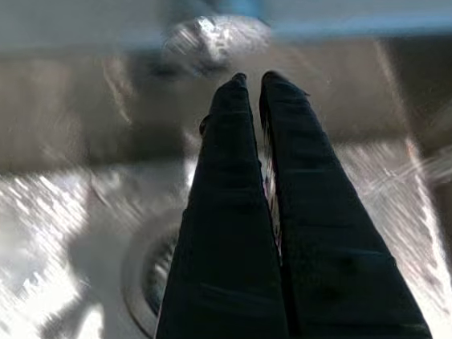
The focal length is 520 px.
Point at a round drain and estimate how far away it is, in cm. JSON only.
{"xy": [152, 243], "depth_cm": 42.6}
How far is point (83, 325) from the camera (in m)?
0.405
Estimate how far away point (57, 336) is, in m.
0.400
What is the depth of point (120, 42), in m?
0.261
